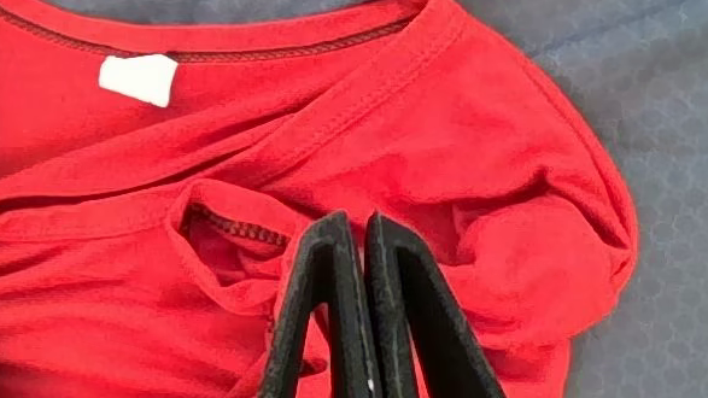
How far back from the lens is the surface at x=682, y=286, in cm? Number only.

26.9

Say the depth of the surface at x=519, y=366. Give it in cm. Number only.

24.4

What's the camera depth reading for the surface at x=579, y=247, in cm? Number only.

23.3

how far away is the surface at x=589, y=27 from the camera in this shot
Give it in cm. Number only.

26.5

I wonder if the surface at x=390, y=325 is further away from the camera than the surface at x=580, y=92.

no

If you measured straight from the surface at x=682, y=286 to the surface at x=519, y=366 with a ruler, what would you get, in cm? Number only.

6.8

How far back from the lens is the surface at x=670, y=6, in cm? Number only.

26.2

